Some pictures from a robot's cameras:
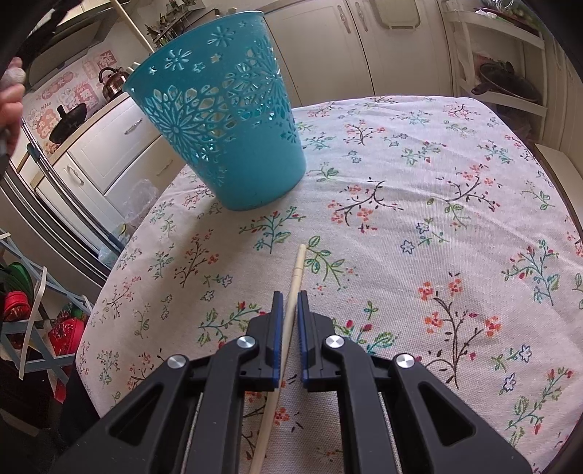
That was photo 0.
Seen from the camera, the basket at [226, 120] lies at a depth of thirteen centimetres.
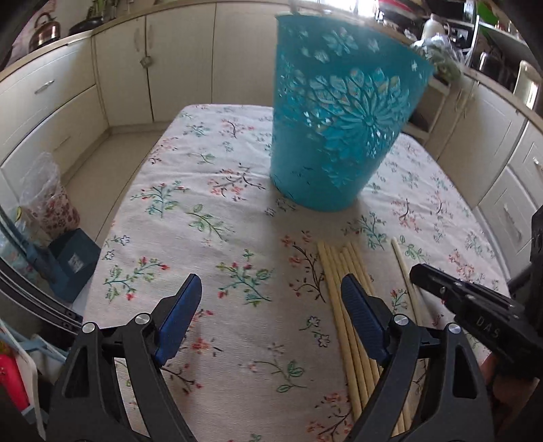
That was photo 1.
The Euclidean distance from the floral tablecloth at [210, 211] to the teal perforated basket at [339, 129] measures twelve centimetres.
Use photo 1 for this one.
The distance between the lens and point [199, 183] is twenty centimetres.
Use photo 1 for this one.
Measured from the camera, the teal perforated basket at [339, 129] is thirteen centimetres away.
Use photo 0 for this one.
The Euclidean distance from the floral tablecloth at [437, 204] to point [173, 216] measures twenty-eight centimetres.
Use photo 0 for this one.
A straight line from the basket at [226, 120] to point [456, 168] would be nineteen centimetres long.
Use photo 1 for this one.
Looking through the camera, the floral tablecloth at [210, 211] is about eighteen centimetres away.
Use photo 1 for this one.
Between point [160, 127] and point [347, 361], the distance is one hundred thirty-three centimetres.
